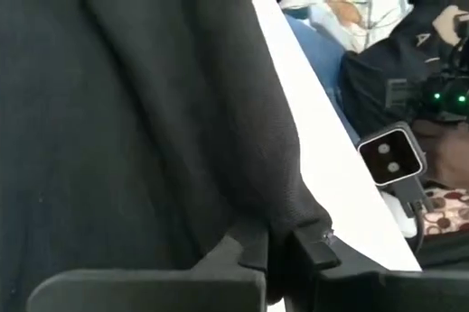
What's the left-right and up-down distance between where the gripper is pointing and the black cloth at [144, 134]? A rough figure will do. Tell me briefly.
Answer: It needs 60 mm to the left and 19 mm up.
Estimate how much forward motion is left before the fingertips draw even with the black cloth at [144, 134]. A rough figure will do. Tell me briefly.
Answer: Estimated 47 mm.
